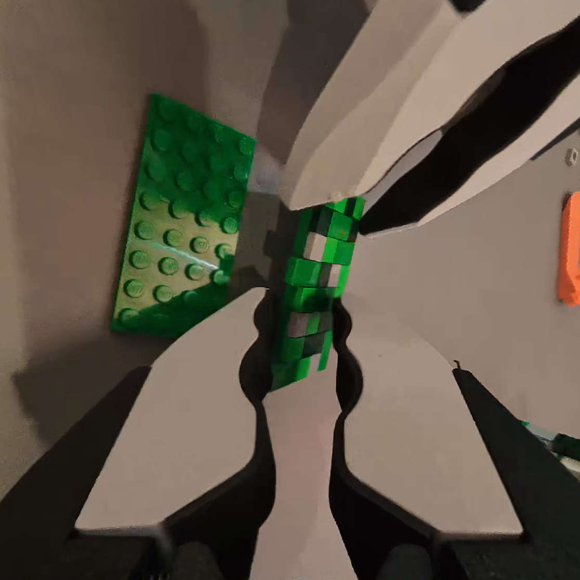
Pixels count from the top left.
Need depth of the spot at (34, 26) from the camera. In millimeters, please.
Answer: Somewhere near 105 millimeters.
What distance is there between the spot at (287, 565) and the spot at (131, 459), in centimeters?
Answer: About 12.7 centimeters.
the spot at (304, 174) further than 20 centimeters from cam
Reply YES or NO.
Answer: NO
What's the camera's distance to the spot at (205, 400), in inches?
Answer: About 3.3 inches.
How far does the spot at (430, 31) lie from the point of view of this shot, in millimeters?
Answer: Around 76 millimeters.
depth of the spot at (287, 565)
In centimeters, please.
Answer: The depth is 16.2 centimeters.
